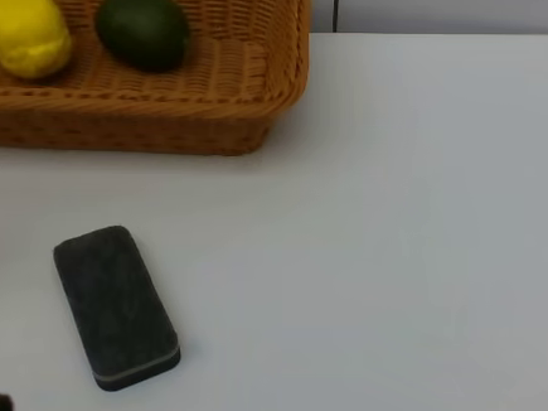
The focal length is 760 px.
Is the gap between the camera and the surface at (x=192, y=252) smaller than 240 mm? Return a boolean. false
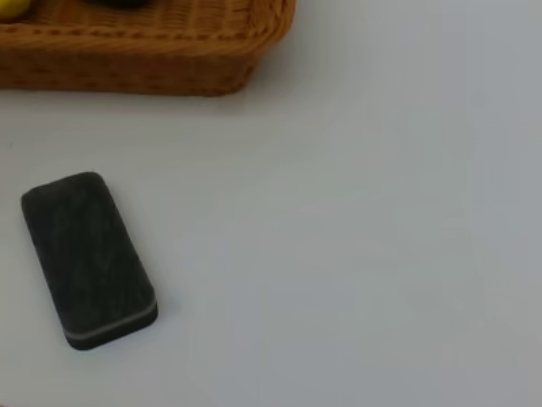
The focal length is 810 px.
Is the gap between the camera and the surface at (x=465, y=27) smaller than 500 mm? Return a boolean. false
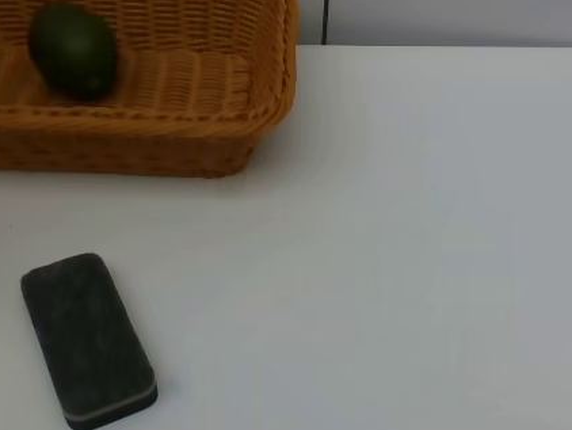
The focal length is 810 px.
Is the gap between the camera and the surface at (x=553, y=341) smaller than 280 mm? Return a boolean. false
